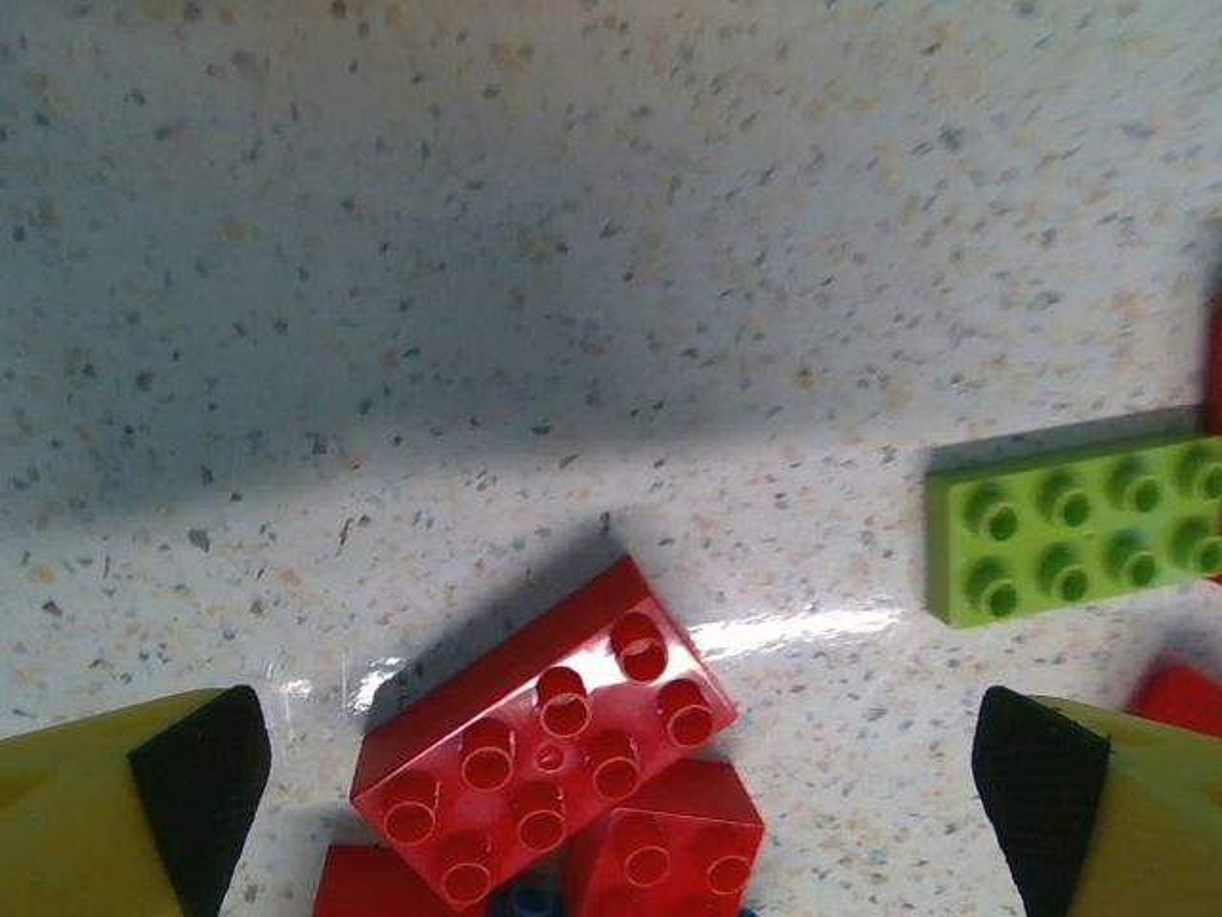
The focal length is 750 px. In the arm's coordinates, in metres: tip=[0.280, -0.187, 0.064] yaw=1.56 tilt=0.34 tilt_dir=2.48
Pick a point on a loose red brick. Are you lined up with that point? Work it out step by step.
Loose red brick: at (545, 755)
Where the gripper would land: (570, 594)
Gap right in the picture ≈ -0.007 m
Gap up in the picture ≈ -0.025 m
Picture right, in the arm's axes = (cos(yaw), sin(yaw)) = (cos(1.56), sin(1.56)) = (0.011, 1.000)
Picture up, in the arm's axes = (-sin(yaw), cos(yaw)) = (-1.000, 0.011)
Move = gap right · picture right + gap up · picture up = -0.007 · (0.011, 1.000) + (-0.025) · (-1.000, 0.011) = (0.025, -0.007) m
Goal = tip + move = (0.280, -0.187) + (0.025, -0.007) = (0.305, -0.194) m
Length of the move = √(0.025² + (-0.007)²) = 0.026 m
Lined up (within 0.02 m)? 0.026 ≥ 0.02, so no
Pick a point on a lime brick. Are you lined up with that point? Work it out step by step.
Lime brick: at (1079, 535)
Where the gripper would land: (570, 594)
Gap right in the picture ≈ 0.105 m
Gap up in the picture ≈ 0.006 m
Picture right, in the arm's axes = (cos(yaw), sin(yaw)) = (cos(1.56), sin(1.56)) = (0.011, 1.000)
Picture up, in the arm's axes = (-sin(yaw), cos(yaw)) = (-1.000, 0.011)
Move = gap right · picture right + gap up · picture up = 0.105 · (0.011, 1.000) + 0.006 · (-1.000, 0.011) = (-0.005, 0.105) m
Goal = tip + move = (0.280, -0.187) + (-0.005, 0.105) = (0.275, -0.082) m
Length of the move = √((-0.005)² + 0.105²) = 0.105 m
Lined up (within 0.02 m)? 0.105 ≥ 0.02, so no
